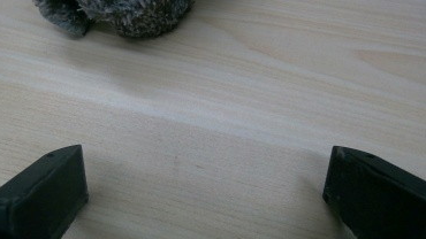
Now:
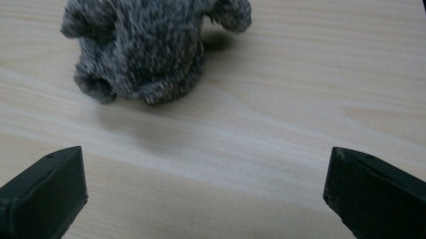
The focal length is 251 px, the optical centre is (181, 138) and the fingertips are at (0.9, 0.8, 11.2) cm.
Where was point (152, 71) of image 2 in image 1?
out of view
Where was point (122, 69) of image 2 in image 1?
out of view
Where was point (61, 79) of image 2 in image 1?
[21, 12]
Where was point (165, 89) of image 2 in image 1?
[146, 8]
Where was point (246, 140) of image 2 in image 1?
[243, 81]
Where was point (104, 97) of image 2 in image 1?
[72, 26]
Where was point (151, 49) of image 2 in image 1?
out of view
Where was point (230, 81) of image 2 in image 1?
[224, 19]
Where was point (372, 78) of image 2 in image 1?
[385, 21]
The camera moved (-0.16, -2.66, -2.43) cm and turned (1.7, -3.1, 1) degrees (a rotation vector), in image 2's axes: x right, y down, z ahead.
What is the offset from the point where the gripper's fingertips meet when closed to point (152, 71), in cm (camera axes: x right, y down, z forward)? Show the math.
Match in image 1: out of view, so can't triangulate
Depth by eye ≈ 12.7 cm
Right of the camera = (x - centre x) · depth / focal length = (152 - 181) · 12.7 / 251 = -1.5 cm
Down from the camera = (y - centre y) · depth / focal length = (71 - 138) · 12.7 / 251 = -3.4 cm
From the fingertips = (right, down, depth) - fingertips = (-1.5, -3.4, 12.7) - (0.9, 0.8, 11.2) = (-2.4, -4.2, 1.5) cm
Between the fingers? no
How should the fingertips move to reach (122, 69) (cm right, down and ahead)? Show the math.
Match in image 1: out of view, so can't triangulate
Depth by eye ≈ 12.3 cm
Right of the camera = (x - centre x) · depth / focal length = (122 - 181) · 12.3 / 251 = -2.9 cm
Down from the camera = (y - centre y) · depth / focal length = (69 - 138) · 12.3 / 251 = -3.4 cm
From the fingertips = (right, down, depth) - fingertips = (-2.9, -3.4, 12.3) - (0.9, 0.8, 11.2) = (-3.8, -4.2, 1.1) cm
Between the fingers? no
